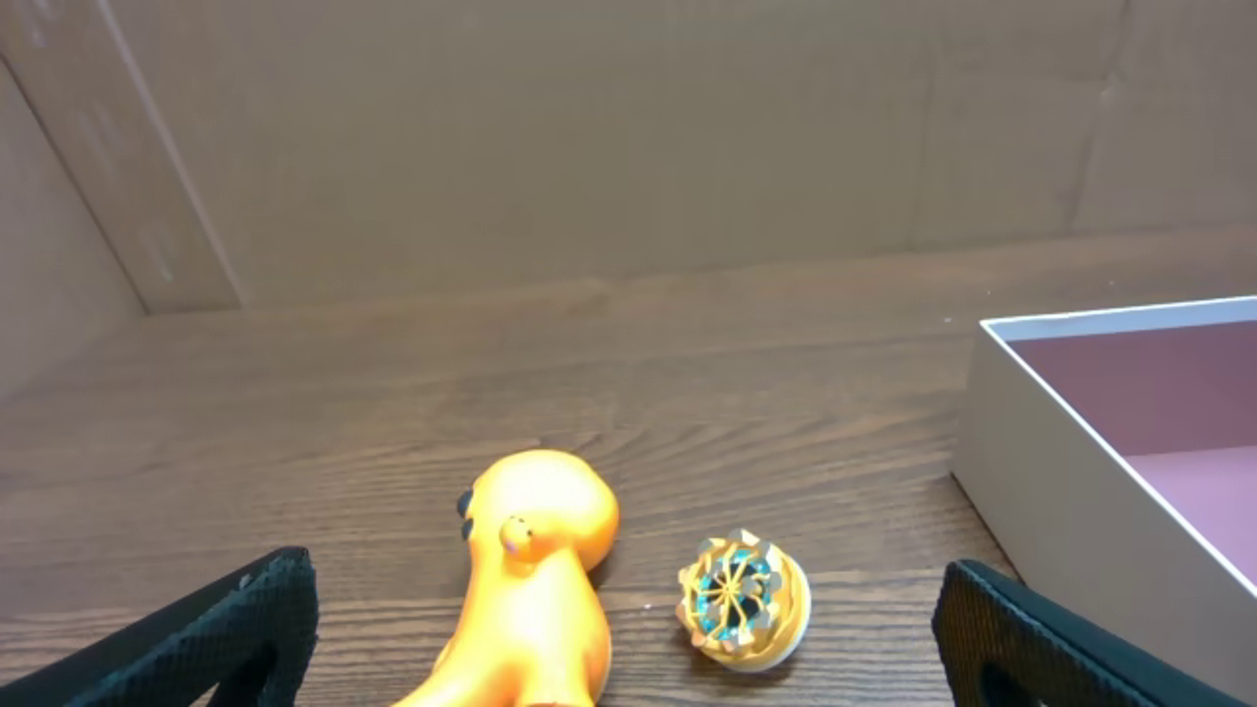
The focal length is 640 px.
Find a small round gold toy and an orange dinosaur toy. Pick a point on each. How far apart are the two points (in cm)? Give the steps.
Small round gold toy: pixel (743, 609), depth ≈ 24.5 cm
Orange dinosaur toy: pixel (525, 656), depth ≈ 20.2 cm
Offset across the image ≈ 7.7 cm
Depth offset = 24.5 - 20.2 = 4.3 cm
Total distance = √(offset across the image² + depth offset²) = √(7.7² + 4.3²) = 8.8 cm
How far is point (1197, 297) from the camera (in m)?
0.466
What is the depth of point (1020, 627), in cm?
7.6
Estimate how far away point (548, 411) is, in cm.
42.9
